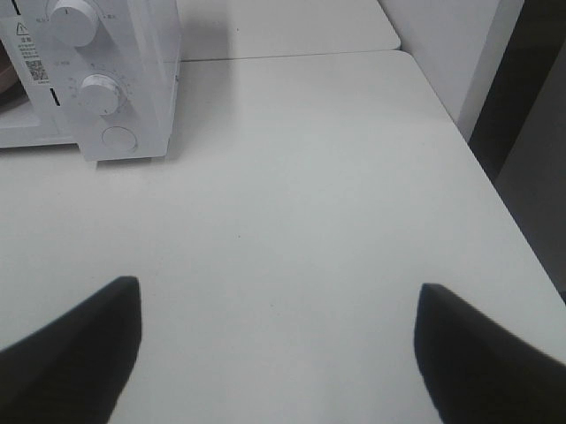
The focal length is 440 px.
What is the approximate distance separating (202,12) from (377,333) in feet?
2.124

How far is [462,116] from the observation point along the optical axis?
566 millimetres

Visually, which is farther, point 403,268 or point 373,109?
point 373,109

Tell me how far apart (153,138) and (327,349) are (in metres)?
0.291

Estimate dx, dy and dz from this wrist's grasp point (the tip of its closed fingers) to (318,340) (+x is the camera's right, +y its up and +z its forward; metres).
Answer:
(0.029, -0.088, 0.245)

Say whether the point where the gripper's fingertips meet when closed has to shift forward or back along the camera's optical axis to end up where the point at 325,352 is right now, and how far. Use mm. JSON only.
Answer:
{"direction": "forward", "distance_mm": 237}

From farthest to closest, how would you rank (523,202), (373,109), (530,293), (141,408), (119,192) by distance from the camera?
1. (523,202)
2. (373,109)
3. (119,192)
4. (530,293)
5. (141,408)

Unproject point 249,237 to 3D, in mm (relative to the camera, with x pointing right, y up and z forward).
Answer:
(-34, -41, 442)

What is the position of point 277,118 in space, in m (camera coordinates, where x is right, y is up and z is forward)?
(-0.008, 0.102, 0.579)

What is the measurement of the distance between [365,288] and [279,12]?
1.871 ft

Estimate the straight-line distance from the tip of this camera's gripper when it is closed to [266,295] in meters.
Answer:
0.282

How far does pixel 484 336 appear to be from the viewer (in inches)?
3.51

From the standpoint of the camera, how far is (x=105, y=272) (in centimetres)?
41.6

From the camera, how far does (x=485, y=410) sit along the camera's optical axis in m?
0.086

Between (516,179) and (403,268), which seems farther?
(516,179)

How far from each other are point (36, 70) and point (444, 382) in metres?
0.449

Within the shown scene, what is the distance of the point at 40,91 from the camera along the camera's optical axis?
438 mm

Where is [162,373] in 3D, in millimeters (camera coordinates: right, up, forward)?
(-95, -139, 349)

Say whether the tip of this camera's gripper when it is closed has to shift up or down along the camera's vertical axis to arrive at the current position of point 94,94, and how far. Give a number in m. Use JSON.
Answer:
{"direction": "up", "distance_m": 0.130}

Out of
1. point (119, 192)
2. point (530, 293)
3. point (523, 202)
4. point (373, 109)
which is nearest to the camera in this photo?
point (530, 293)

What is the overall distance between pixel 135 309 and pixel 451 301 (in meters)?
0.077

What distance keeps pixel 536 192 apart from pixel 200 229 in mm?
1010

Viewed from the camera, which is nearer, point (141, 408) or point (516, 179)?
point (141, 408)

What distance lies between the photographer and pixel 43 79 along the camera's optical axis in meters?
0.430

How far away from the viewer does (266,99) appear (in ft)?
2.002

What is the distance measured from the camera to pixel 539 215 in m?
1.136

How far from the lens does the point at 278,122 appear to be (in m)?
0.574
